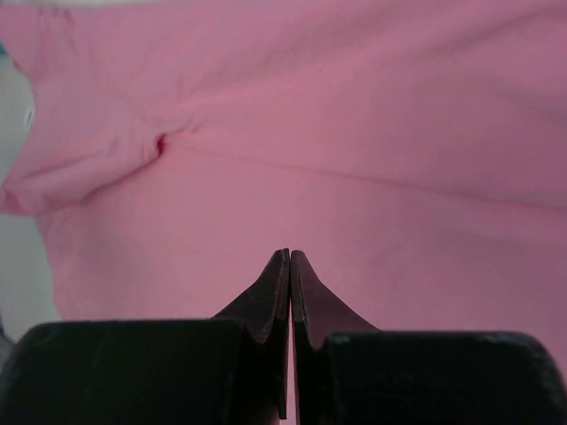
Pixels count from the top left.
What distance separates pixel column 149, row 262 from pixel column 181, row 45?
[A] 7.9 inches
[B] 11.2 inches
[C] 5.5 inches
[A] 7.9 inches

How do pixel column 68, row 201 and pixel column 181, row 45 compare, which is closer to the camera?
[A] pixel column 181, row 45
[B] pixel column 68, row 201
[A] pixel column 181, row 45

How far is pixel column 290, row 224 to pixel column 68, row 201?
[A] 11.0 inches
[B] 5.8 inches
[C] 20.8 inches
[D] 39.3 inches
[A] 11.0 inches

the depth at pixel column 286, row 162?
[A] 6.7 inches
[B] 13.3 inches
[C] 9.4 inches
[C] 9.4 inches

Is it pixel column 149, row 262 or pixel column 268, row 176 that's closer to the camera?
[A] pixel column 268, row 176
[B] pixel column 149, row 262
[A] pixel column 268, row 176

